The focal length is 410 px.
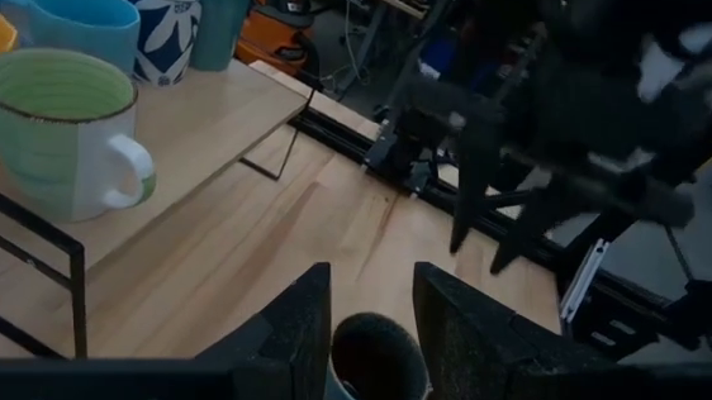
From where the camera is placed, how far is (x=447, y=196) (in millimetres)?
785

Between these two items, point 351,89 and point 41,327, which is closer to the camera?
point 41,327

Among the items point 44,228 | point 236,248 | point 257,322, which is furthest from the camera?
point 236,248

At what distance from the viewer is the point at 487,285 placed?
0.680m

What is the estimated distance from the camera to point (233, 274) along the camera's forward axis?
1.644 ft

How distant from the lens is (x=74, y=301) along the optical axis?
284 mm

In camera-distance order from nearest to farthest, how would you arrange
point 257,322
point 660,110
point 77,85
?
point 257,322 < point 660,110 < point 77,85

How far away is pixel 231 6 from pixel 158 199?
0.275 m

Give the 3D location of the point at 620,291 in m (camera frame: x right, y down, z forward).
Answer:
(0.501, 0.175, 0.788)

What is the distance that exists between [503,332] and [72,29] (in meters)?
0.398

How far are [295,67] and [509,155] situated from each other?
100.12 inches

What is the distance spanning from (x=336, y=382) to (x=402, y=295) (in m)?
0.267

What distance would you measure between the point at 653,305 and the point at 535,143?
28.86 inches

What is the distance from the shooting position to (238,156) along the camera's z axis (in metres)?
0.444

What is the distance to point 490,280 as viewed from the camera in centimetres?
69.4

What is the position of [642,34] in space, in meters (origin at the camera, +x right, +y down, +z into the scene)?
(0.150, -0.086, 0.221)

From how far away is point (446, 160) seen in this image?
0.921 metres

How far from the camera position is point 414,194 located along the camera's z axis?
77.3 centimetres

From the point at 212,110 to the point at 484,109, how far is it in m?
0.337

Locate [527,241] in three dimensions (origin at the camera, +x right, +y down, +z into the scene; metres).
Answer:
(0.116, 0.028, 0.281)

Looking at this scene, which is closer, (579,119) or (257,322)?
(257,322)

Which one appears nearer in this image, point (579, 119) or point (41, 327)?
point (579, 119)

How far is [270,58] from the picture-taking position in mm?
2515
